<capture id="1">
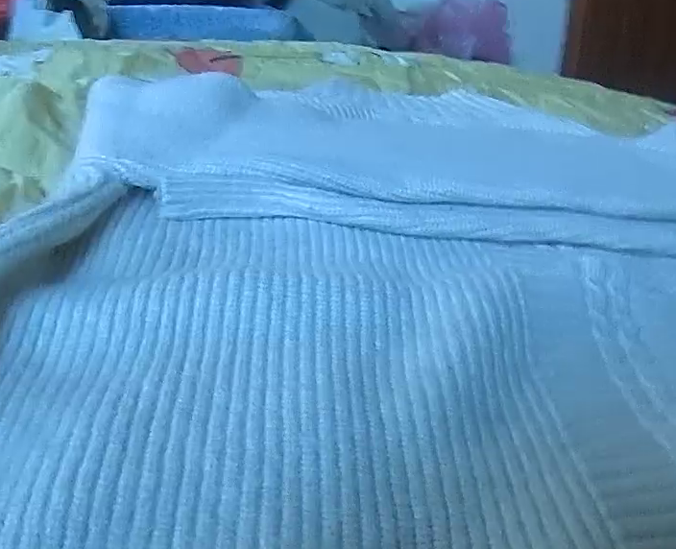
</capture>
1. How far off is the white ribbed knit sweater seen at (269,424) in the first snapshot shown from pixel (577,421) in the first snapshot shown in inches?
3.7
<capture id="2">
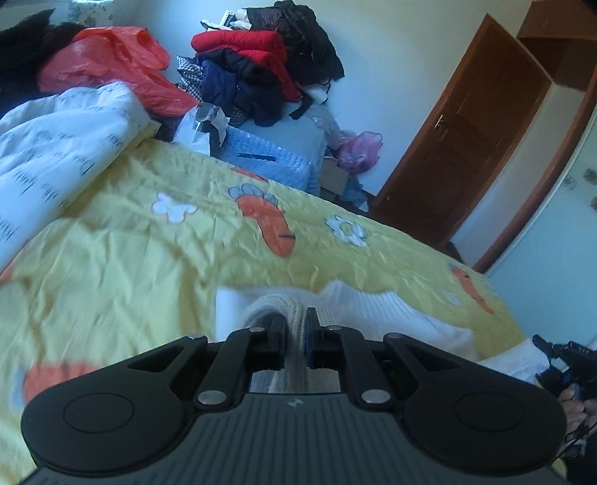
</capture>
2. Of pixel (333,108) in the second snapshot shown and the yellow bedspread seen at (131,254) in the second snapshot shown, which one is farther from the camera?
pixel (333,108) in the second snapshot shown
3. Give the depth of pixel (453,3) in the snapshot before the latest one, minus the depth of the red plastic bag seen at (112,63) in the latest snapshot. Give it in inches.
61.4
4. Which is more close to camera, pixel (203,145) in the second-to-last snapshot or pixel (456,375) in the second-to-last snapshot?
pixel (456,375) in the second-to-last snapshot
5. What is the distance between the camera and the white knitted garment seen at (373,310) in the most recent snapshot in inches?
15.3
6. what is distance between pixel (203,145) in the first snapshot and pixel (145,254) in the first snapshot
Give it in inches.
3.5
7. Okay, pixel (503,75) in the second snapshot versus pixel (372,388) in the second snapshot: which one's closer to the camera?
pixel (372,388) in the second snapshot
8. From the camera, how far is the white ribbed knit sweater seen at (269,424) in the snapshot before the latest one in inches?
7.3
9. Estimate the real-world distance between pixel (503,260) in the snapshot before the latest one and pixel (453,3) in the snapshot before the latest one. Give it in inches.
75.2
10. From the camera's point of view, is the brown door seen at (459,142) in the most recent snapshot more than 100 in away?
No.
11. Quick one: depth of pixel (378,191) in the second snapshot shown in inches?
89.0
